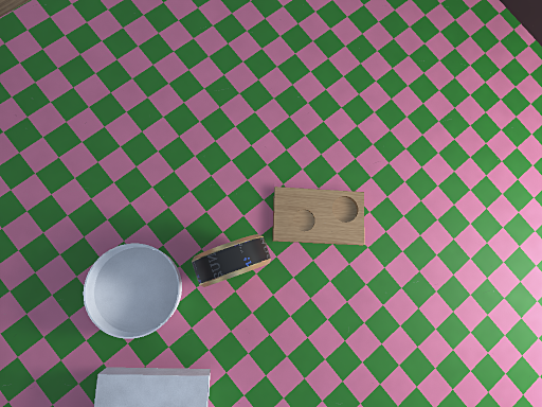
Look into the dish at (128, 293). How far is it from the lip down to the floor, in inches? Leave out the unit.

1.1

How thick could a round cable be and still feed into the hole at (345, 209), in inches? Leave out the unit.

1.4

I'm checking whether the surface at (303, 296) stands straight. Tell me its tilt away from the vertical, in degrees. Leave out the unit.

90

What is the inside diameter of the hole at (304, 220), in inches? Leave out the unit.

1.1

